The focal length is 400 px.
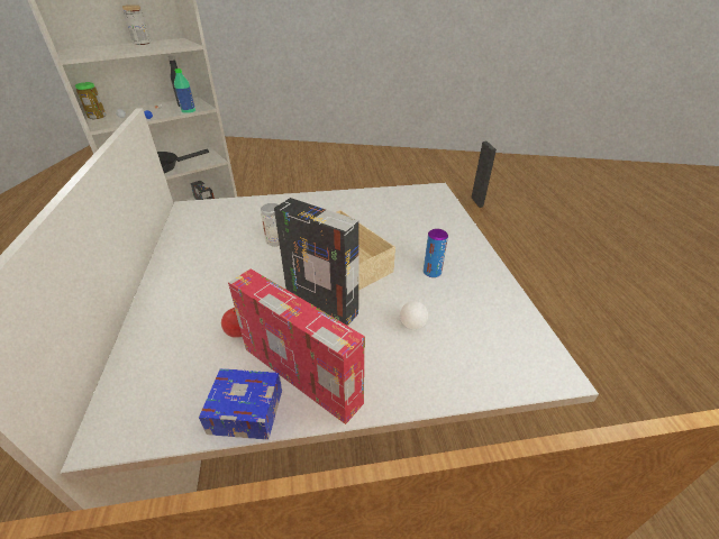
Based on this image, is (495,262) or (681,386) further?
(681,386)

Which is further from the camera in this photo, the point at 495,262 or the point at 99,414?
the point at 495,262

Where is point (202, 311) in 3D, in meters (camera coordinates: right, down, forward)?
(-0.395, 0.106, 0.997)

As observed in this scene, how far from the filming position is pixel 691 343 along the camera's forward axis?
6.399ft

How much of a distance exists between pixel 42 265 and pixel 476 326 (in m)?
0.900

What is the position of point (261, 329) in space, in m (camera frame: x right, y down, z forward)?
(-0.195, 0.119, 0.786)

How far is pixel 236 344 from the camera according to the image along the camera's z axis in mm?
914

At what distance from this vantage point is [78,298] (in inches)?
31.66

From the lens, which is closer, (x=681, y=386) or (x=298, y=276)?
(x=298, y=276)

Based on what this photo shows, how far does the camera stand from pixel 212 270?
1.128 metres

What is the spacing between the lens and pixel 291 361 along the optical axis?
769 millimetres

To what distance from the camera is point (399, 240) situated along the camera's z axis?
49.08 inches

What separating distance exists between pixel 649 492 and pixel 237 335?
0.815m

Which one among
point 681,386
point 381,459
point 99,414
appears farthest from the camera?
point 681,386

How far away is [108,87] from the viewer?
1.942 meters

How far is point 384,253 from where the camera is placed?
1.053 metres

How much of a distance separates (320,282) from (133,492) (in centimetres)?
68.3

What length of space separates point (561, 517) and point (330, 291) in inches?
23.27

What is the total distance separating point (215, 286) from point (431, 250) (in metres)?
0.591

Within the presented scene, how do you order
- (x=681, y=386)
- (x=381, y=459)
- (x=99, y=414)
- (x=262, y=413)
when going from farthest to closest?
(x=681, y=386) → (x=381, y=459) → (x=99, y=414) → (x=262, y=413)

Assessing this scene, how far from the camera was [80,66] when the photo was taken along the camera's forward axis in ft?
6.040

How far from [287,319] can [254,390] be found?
0.543 feet

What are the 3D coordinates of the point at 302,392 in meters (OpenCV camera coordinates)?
(-0.117, 0.253, 0.813)
